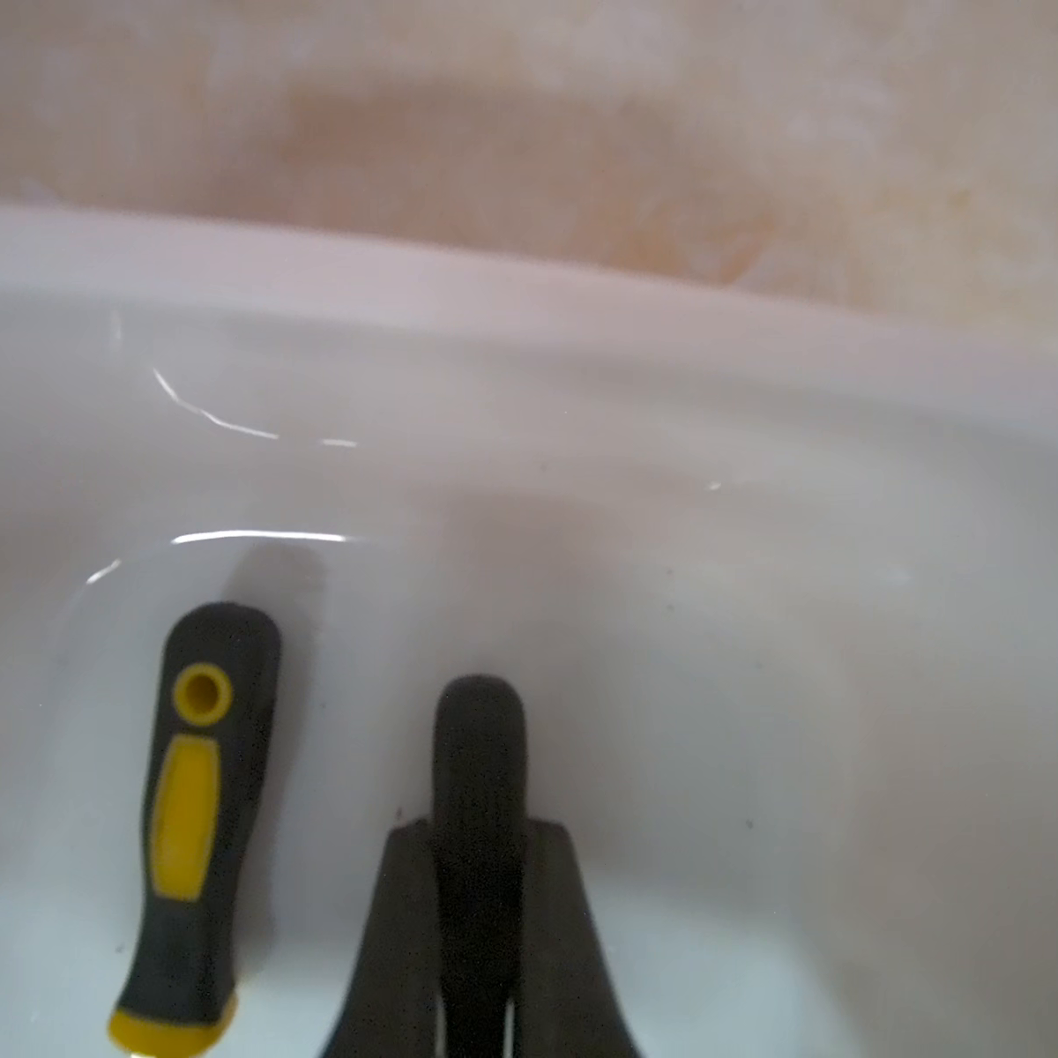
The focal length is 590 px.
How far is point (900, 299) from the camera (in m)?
0.106
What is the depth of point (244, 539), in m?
0.102
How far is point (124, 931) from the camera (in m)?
0.099
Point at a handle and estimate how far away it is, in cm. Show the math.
Location: (173, 1011)
Edges: (141, 823), (248, 838)
Size in pixels = √((248 - 141)² + (838 - 823)²) = 108 px
Actual size ≈ 1.6 cm
Depth = focal length × actual size / size in pixels = 590 × 1.6 / 108 = 8.7 cm
